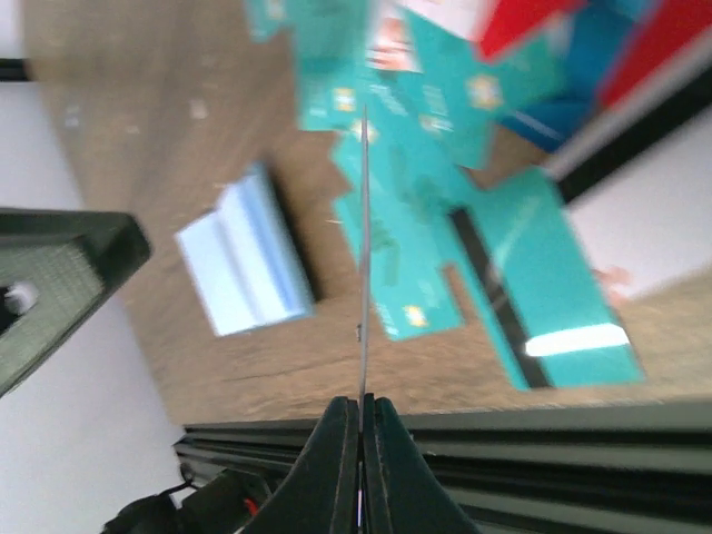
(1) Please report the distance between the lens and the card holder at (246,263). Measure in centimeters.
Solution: 31.4 cm
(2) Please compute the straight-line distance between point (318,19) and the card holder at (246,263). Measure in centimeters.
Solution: 16.7 cm
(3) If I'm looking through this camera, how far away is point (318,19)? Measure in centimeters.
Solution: 21.6 cm
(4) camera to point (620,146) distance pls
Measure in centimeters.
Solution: 13.7 cm
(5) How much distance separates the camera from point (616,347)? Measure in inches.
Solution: 6.2 in
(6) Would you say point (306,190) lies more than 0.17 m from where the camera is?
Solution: yes
